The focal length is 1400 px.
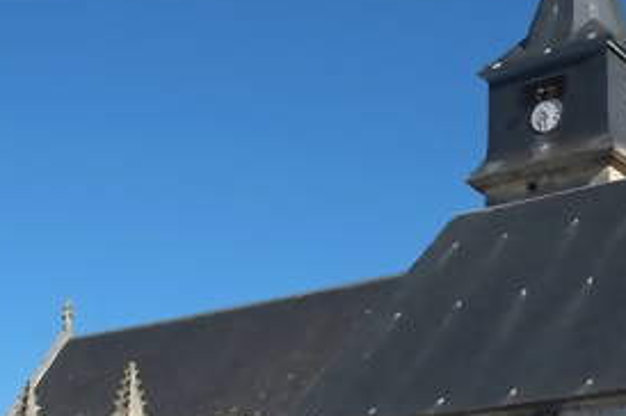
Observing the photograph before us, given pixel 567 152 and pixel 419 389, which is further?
pixel 567 152

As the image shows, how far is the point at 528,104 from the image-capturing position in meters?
41.8

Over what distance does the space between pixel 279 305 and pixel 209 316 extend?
2.80m

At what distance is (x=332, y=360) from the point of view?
1321 inches

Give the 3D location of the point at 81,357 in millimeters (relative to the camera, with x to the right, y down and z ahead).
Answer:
(-7105, 4592, 43086)

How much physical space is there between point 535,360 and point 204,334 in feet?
43.0

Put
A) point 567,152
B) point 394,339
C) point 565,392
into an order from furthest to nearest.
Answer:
point 567,152 > point 394,339 > point 565,392

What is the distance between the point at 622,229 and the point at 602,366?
5.47 m

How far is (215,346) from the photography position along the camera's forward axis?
126 ft

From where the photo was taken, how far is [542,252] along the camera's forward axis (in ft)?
108

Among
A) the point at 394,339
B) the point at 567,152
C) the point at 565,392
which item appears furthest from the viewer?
the point at 567,152

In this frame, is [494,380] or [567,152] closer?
[494,380]

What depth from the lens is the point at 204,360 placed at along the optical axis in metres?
38.0

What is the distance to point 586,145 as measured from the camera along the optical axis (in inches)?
1548

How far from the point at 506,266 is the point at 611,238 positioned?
8.96ft

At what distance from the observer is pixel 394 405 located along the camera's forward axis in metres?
30.1

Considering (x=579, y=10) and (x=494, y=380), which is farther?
(x=579, y=10)

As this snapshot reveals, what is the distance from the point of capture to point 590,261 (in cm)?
3149

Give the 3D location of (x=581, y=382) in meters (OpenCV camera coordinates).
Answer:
(5.26, 3.42, 27.21)

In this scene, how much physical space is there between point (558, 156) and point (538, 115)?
2.04 metres

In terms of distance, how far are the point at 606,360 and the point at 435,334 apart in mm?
5436

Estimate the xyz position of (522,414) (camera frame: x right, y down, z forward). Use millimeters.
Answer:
(4173, 4123, 27748)

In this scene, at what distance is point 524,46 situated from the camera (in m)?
43.3
